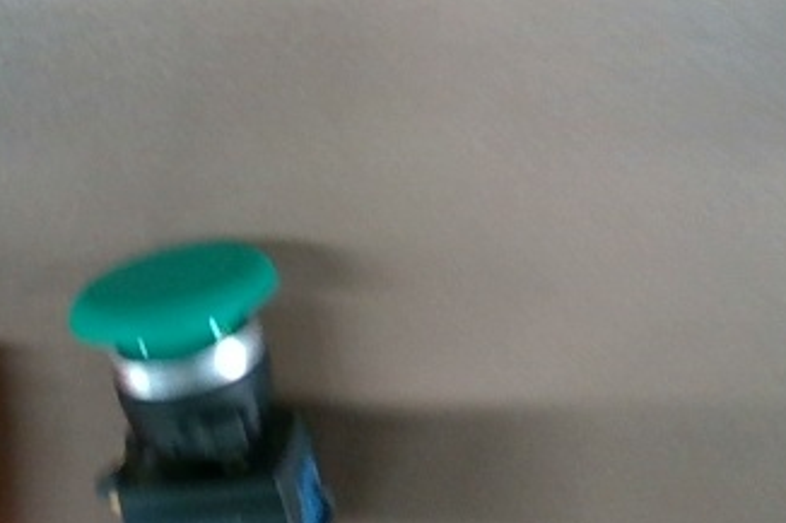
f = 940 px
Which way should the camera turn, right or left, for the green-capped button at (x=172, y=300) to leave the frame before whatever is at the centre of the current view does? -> right
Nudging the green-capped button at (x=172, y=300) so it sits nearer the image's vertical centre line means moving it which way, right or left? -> right
